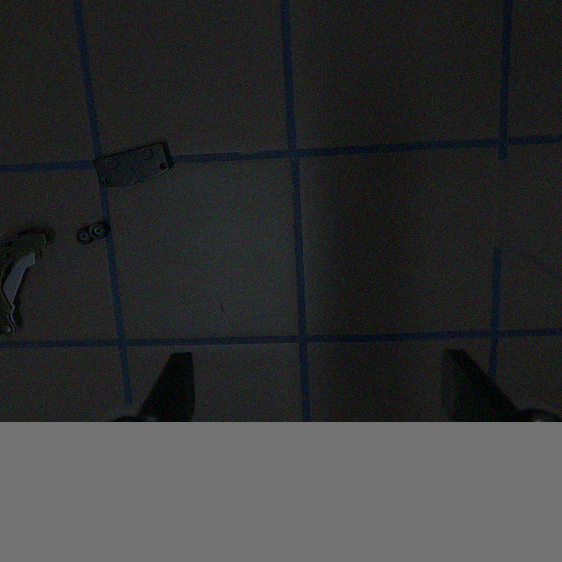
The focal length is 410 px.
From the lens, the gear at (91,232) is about 506 mm away.
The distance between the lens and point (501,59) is 453 mm.
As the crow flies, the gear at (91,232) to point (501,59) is 523 mm.
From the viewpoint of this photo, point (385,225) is 494 mm away.
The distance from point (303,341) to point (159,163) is 288 mm.
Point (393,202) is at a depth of 489 mm.
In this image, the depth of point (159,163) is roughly 486 mm.
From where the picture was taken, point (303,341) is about 527 mm away.
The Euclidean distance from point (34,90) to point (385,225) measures 453 mm.
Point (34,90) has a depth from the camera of 488 mm.
